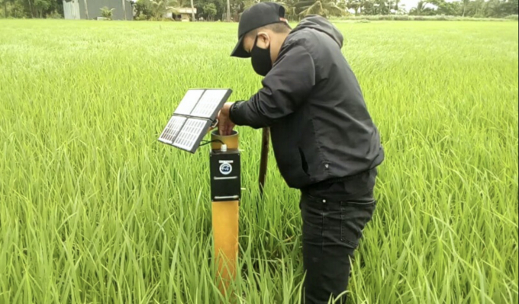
Looking through the camera, the monitoring device pole seen at 224,205 is about two hundred fifty-one centimetres away.
The monitoring device pole seen at 224,205 measures ten centimetres across.
The black sensor box has a depth from the camera of two hundred forty-seven centimetres.
